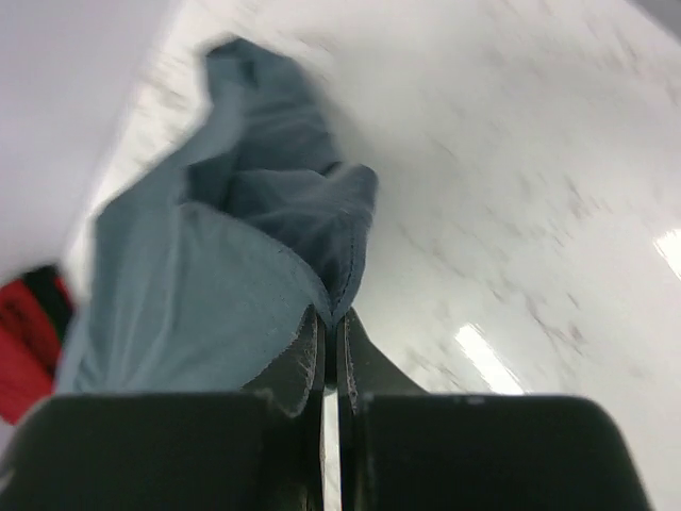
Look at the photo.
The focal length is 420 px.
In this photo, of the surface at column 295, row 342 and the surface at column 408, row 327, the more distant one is the surface at column 408, row 327.
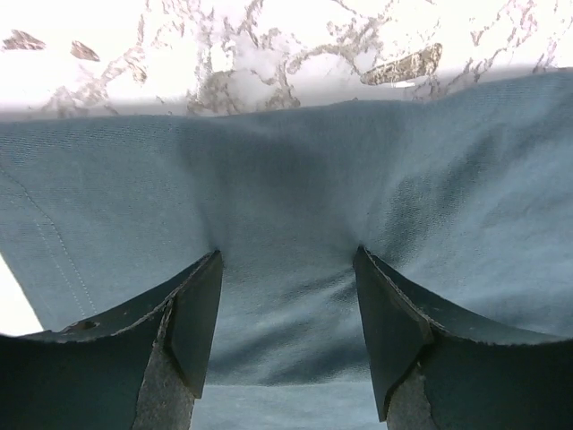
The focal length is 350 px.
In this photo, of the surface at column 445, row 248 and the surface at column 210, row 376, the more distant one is the surface at column 210, row 376.
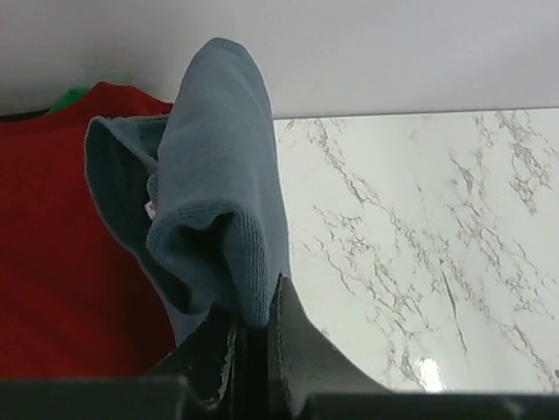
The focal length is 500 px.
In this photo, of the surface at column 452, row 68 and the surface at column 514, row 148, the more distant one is the surface at column 514, row 148.
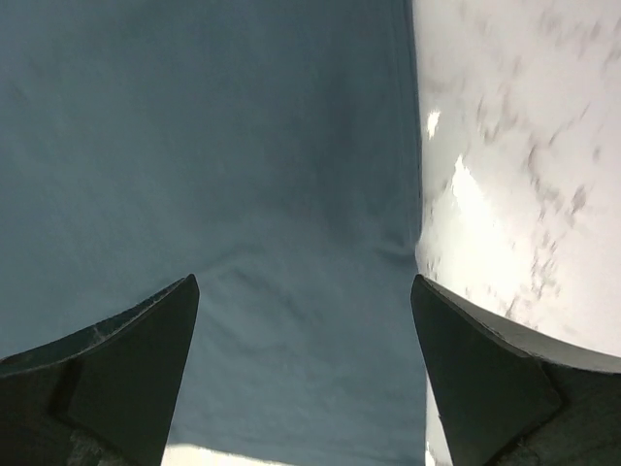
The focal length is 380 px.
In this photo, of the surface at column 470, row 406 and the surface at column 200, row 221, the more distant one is the surface at column 200, row 221.
